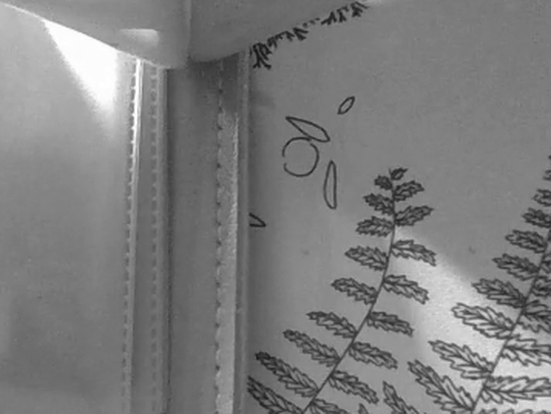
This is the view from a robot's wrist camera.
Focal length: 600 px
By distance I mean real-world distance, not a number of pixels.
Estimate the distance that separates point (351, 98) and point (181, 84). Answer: About 0.026 metres.
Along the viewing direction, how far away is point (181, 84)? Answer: About 0.095 metres.
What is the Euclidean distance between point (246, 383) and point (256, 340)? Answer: About 0.007 metres.
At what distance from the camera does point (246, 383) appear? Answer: About 0.091 metres.
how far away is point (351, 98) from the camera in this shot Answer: About 0.091 metres.
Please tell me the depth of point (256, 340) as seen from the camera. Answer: About 0.092 metres.
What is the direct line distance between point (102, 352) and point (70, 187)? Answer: About 0.027 metres.
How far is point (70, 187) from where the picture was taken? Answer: About 0.095 metres.
